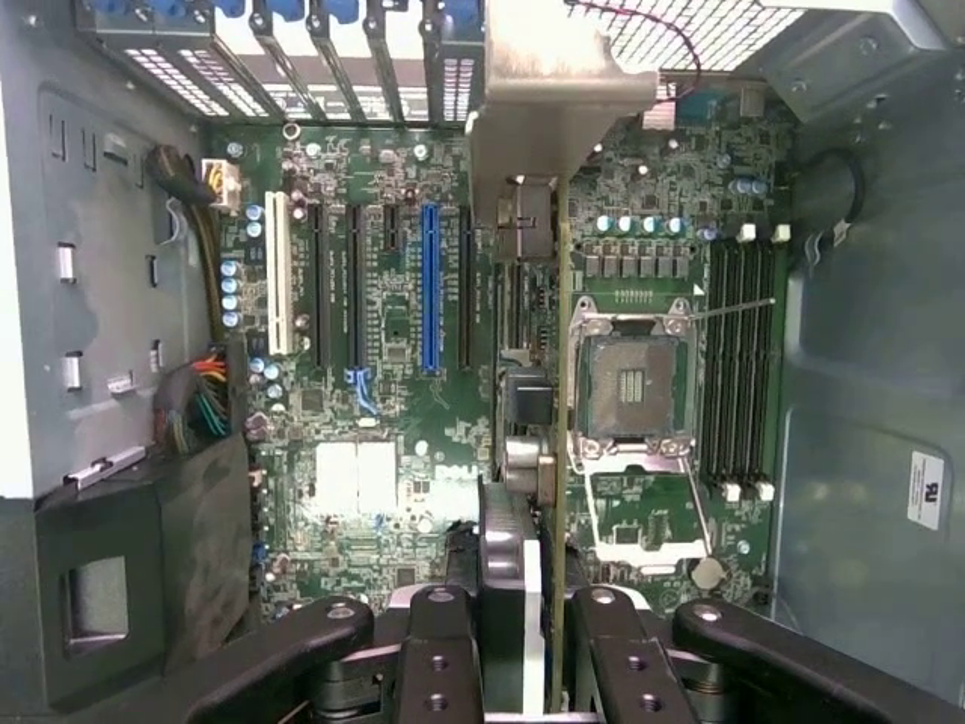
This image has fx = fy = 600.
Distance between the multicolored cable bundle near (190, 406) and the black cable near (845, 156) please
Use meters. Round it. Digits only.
0.34

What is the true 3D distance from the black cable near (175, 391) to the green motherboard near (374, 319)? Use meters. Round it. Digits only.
0.11

